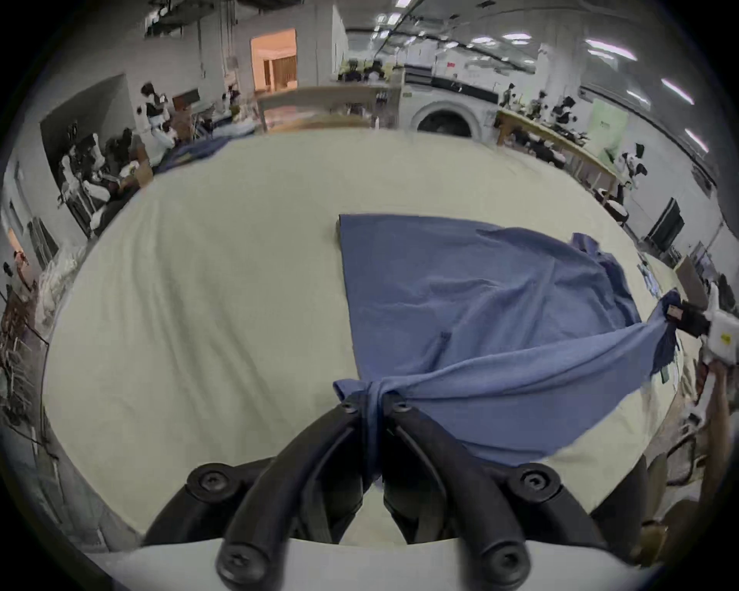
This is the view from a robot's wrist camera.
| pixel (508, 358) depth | 16.8 centimetres |
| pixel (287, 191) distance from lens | 35.3 centimetres |
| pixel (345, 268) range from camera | 24.8 centimetres |
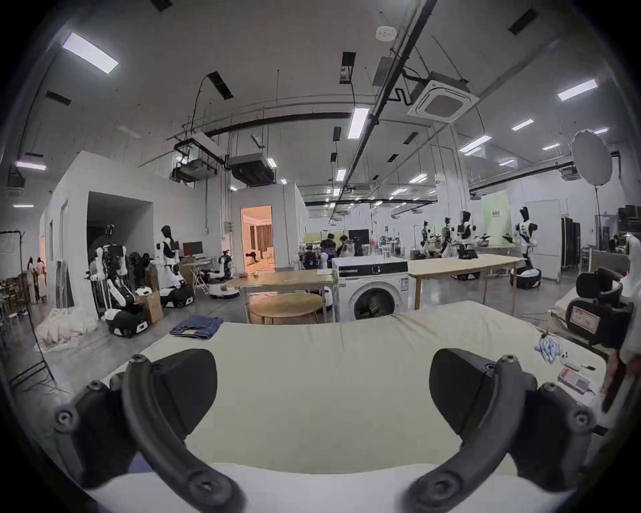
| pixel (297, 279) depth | 162.4 centimetres |
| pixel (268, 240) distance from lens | 659.0 centimetres |
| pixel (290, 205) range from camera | 624.0 centimetres |
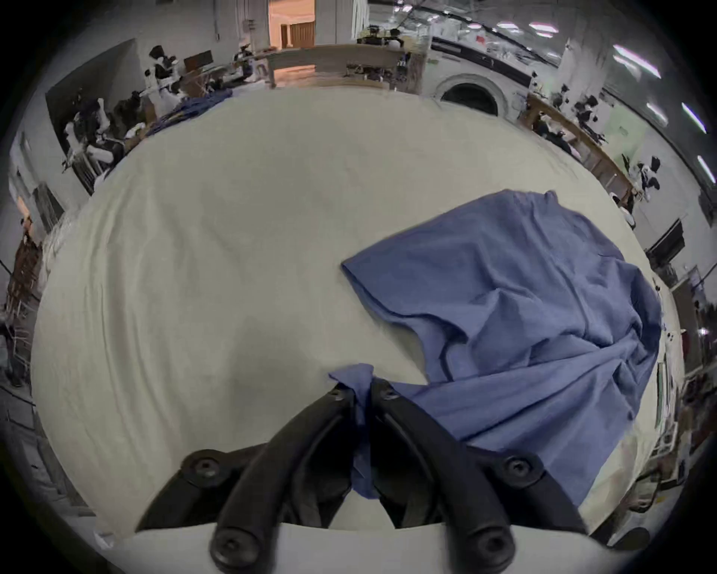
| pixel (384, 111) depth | 33.6 centimetres |
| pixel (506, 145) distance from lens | 33.2 centimetres |
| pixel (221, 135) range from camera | 27.1 centimetres |
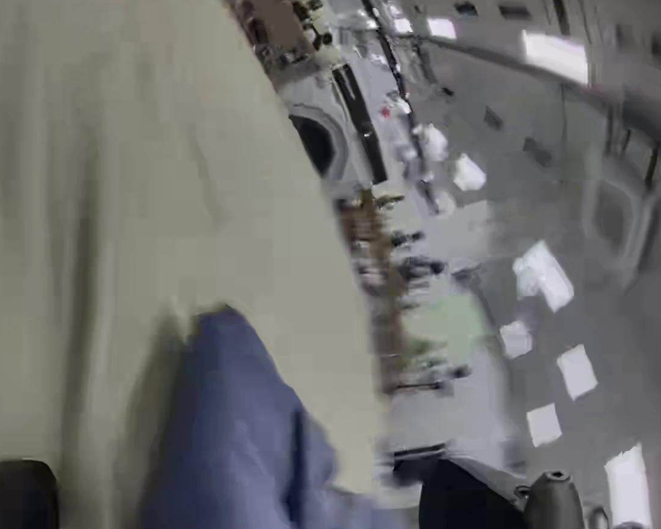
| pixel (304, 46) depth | 124.4 centimetres |
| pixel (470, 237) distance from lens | 699.2 centimetres |
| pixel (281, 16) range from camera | 117.5 centimetres |
